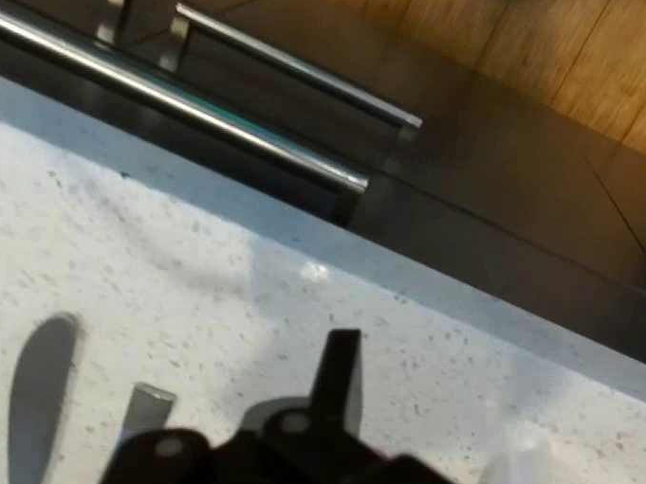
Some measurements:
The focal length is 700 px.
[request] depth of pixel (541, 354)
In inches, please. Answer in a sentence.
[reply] The depth of pixel (541, 354) is 10.6 inches.
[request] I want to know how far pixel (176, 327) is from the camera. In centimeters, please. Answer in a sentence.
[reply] From the lens, pixel (176, 327) is about 28.6 centimeters away.
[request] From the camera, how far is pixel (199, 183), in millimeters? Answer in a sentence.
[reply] Pixel (199, 183) appears at a camera distance of 275 millimeters.
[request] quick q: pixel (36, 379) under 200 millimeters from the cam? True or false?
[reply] false
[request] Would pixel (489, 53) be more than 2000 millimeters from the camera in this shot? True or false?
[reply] false
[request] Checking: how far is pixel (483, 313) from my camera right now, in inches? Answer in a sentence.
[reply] Relative to the camera, pixel (483, 313) sits at a depth of 10.9 inches.
